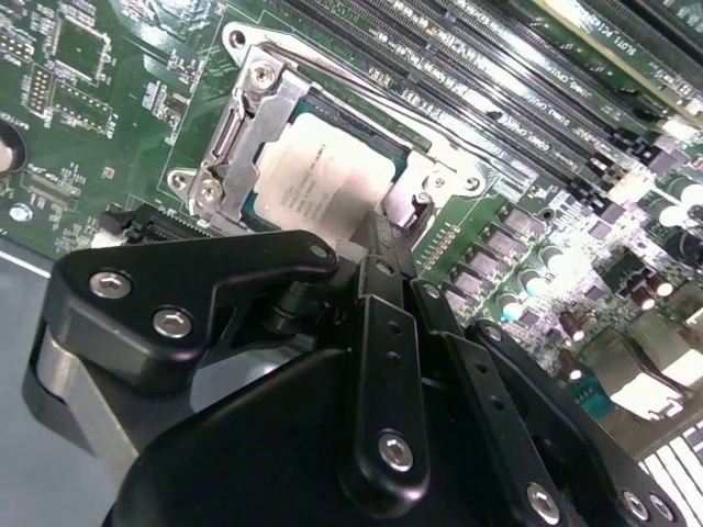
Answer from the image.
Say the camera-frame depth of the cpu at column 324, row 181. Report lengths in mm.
157 mm
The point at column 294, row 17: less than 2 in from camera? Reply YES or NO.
NO
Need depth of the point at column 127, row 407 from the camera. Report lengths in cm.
6.7 cm
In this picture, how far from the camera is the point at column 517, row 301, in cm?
18.0 cm
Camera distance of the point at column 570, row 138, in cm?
14.8 cm
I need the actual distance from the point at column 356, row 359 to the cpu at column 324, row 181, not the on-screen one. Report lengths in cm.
8.8 cm
